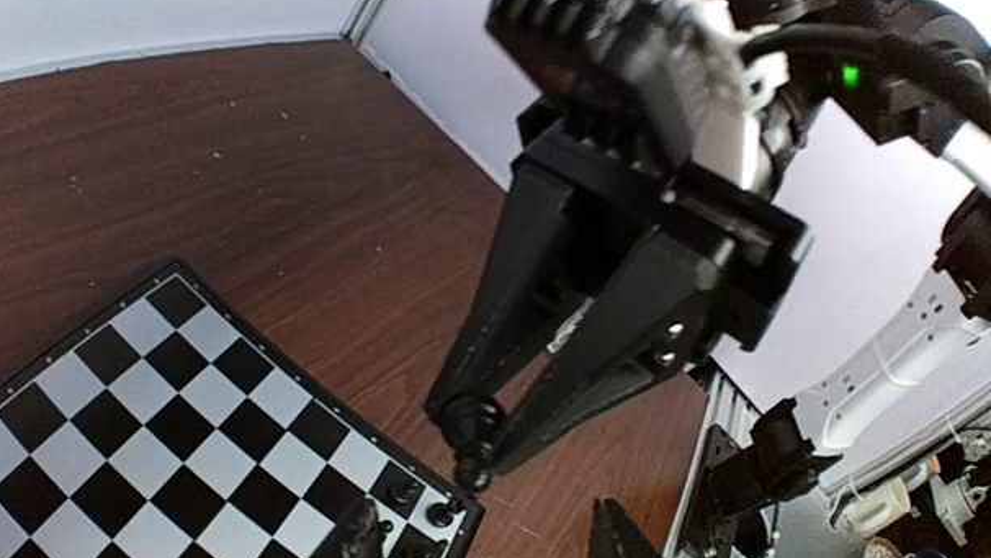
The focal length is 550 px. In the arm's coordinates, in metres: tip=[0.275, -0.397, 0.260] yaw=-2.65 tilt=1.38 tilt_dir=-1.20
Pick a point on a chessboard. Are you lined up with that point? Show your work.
Chessboard: at (161, 470)
Where the gripper would land if lowered vertically: below the picture
Gap right in the picture ≈ -0.073 m
Gap up in the picture ≈ 0.080 m
Picture right, in the arm's axes = (cos(yaw), sin(yaw)) = (cos(-2.65), sin(-2.65)) = (-0.882, -0.472)
Picture up, in the arm's axes = (-sin(yaw), cos(yaw)) = (0.472, -0.882)
Move = gap right * picture right + gap up * picture up = -0.073 * (-0.882, -0.472) + 0.080 * (0.472, -0.882) = (0.102, -0.036) m
Target = tip + move = (0.275, -0.397) + (0.102, -0.036) = (0.377, -0.433) m
Distance to move = sqrt(0.102^2 + (-0.036)^2) = 0.108 m
Lined up (within 0.02 m)? 0.108 >= 0.02, so no
